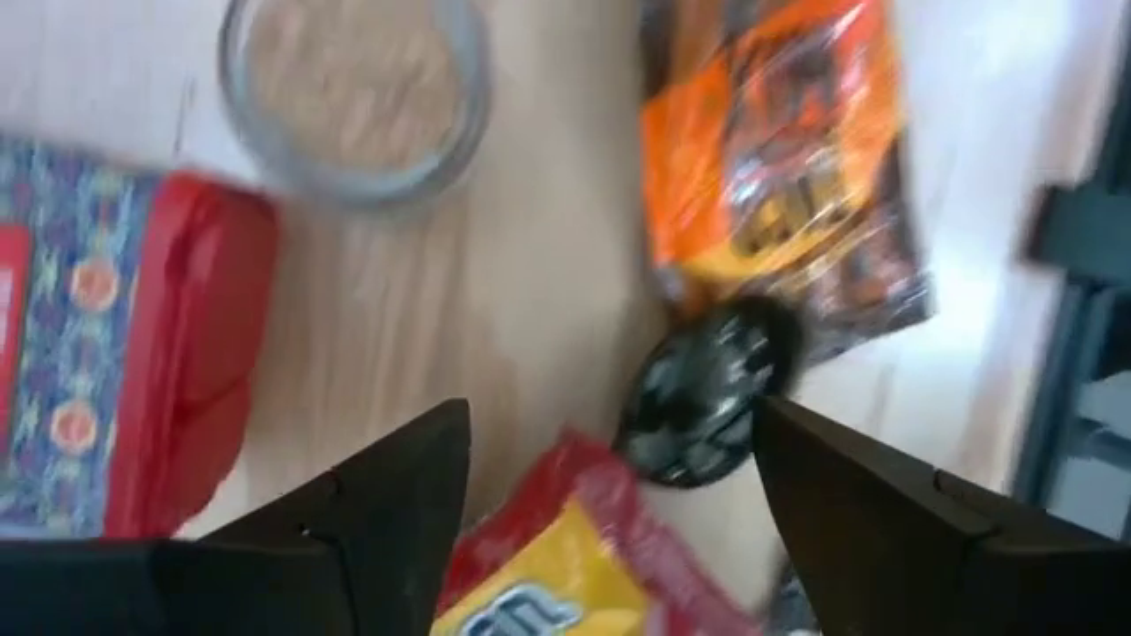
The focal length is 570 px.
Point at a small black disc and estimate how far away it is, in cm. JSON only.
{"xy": [707, 389], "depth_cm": 14.6}
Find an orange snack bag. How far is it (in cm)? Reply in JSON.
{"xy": [787, 168], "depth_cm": 14.1}
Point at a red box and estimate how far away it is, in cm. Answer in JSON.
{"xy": [115, 336], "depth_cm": 8.9}
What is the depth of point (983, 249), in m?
0.172
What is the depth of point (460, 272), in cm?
14.2
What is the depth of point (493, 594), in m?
0.116
